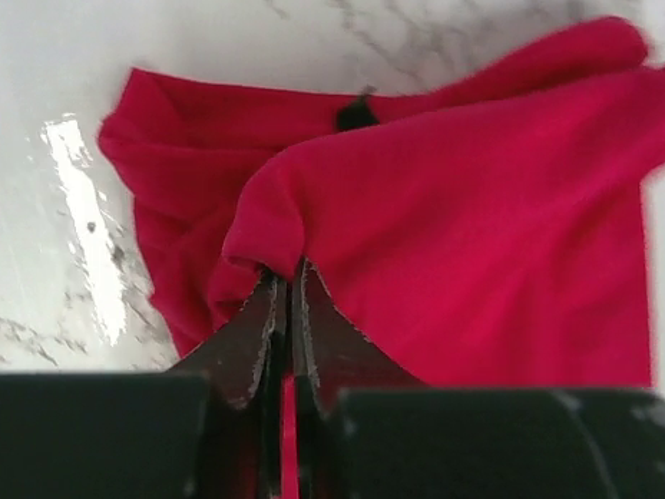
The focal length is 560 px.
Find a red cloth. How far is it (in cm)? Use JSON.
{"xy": [470, 228], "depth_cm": 18.2}
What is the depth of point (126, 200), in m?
0.196
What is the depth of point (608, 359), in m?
0.227
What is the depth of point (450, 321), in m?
0.202
